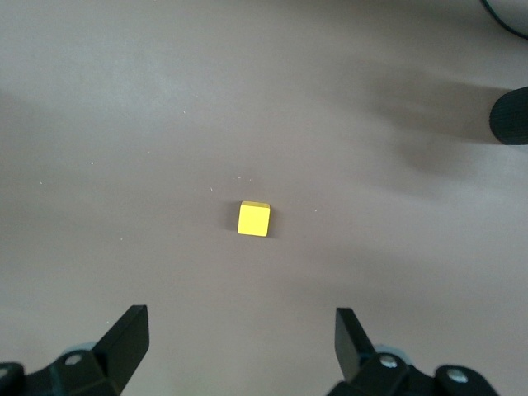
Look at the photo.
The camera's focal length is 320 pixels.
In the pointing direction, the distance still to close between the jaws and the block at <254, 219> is 0.37 m.
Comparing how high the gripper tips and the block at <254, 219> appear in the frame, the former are lower.
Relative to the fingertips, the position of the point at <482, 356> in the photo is lower.
